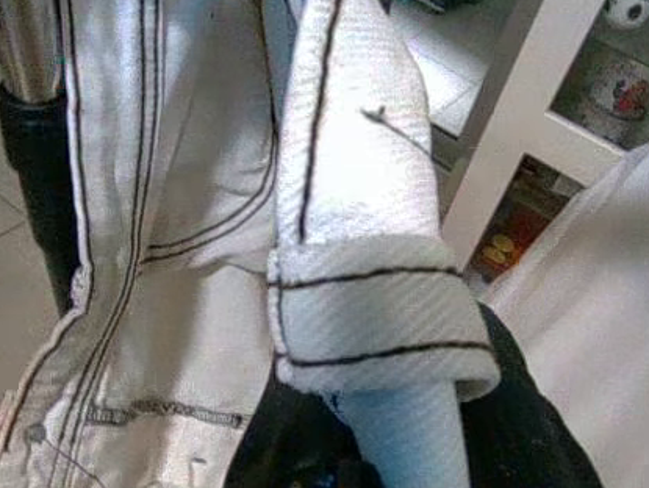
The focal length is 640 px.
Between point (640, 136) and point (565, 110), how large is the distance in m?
0.092

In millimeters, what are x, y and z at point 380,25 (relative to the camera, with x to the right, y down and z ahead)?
(6, -24, 71)

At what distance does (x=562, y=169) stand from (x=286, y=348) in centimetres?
79.7

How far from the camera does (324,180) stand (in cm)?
6.3

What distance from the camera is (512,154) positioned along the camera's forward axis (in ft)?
2.689

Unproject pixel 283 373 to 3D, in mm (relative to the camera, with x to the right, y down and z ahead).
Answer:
(-4, 12, 60)

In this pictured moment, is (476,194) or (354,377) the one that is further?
(476,194)

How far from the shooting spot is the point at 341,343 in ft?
0.190

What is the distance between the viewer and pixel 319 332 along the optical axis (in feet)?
0.193

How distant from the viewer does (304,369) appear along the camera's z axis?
59mm

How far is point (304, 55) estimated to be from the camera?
0.066 metres

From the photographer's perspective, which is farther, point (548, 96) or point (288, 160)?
point (548, 96)

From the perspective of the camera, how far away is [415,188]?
0.064 m

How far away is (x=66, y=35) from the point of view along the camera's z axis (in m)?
0.214

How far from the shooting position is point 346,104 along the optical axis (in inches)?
2.59

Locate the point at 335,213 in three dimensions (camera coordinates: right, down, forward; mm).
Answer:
(1, -3, 61)

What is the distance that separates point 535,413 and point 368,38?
0.145 ft

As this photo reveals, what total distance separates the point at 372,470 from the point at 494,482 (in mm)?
13

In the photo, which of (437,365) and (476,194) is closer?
(437,365)

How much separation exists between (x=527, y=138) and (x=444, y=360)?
2.596 ft

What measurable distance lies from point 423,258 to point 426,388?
1.2cm
